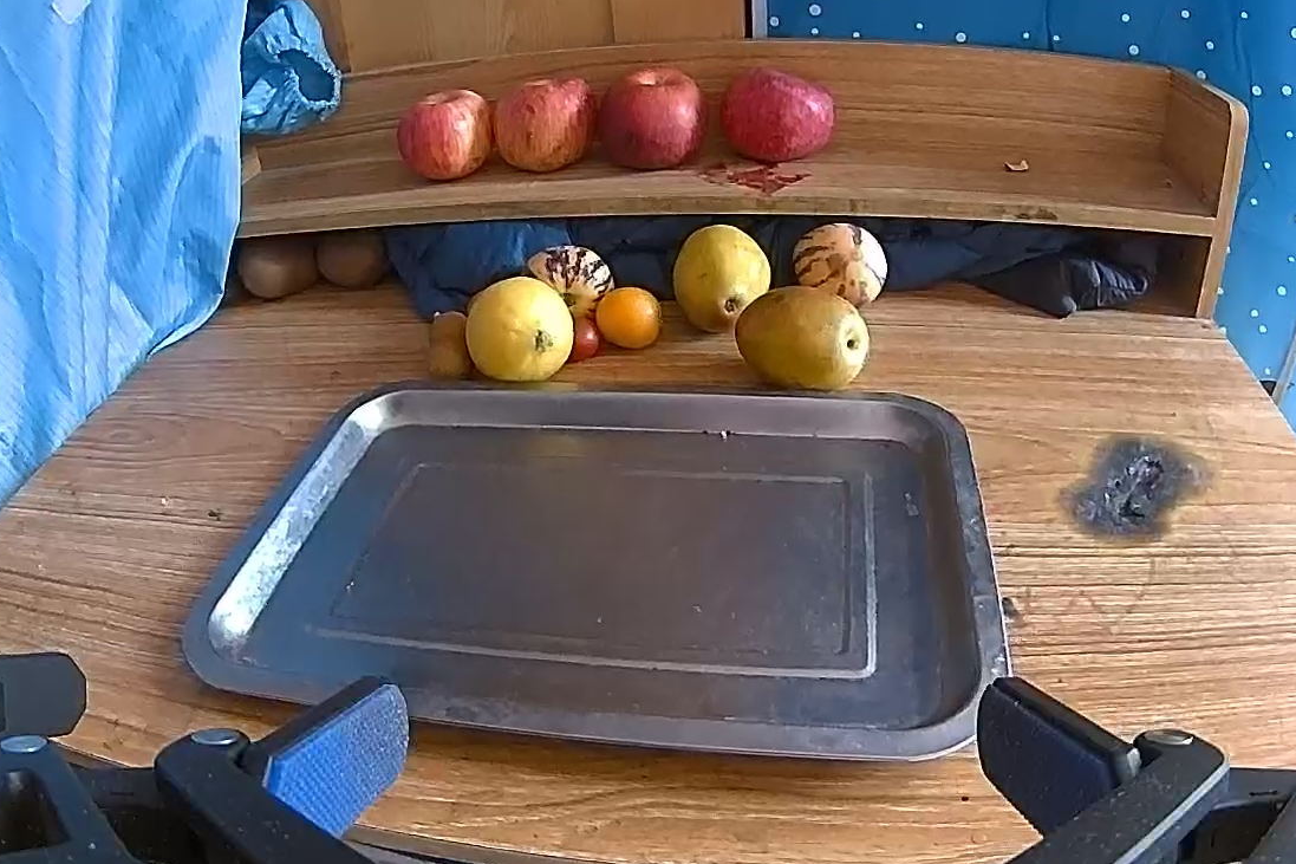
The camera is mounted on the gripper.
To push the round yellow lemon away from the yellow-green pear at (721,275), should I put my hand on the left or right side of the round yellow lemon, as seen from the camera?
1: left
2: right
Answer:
2
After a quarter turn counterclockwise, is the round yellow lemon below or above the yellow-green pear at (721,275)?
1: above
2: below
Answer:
2
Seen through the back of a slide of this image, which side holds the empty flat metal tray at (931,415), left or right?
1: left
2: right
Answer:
1
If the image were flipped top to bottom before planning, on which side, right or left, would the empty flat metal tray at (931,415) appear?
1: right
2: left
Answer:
1
